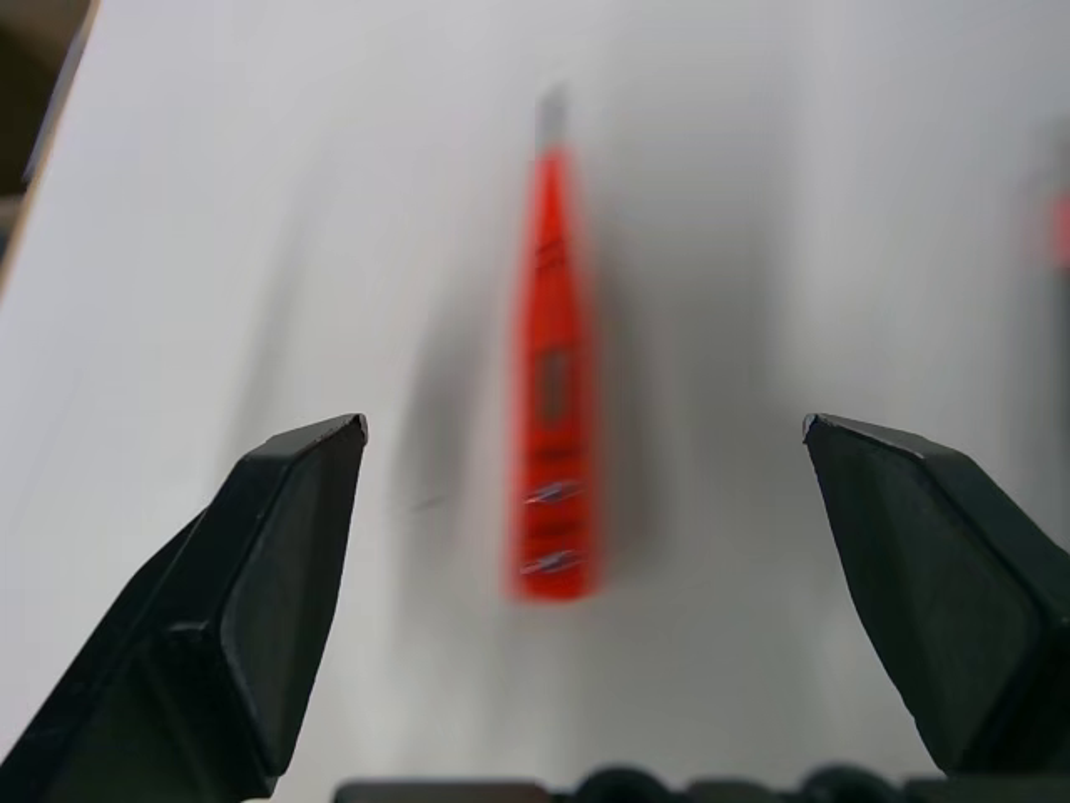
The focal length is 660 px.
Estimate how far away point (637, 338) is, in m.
0.138
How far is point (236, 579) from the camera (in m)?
0.061
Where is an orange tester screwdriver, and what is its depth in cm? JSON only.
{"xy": [555, 556], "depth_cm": 12.6}
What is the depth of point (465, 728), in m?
0.124
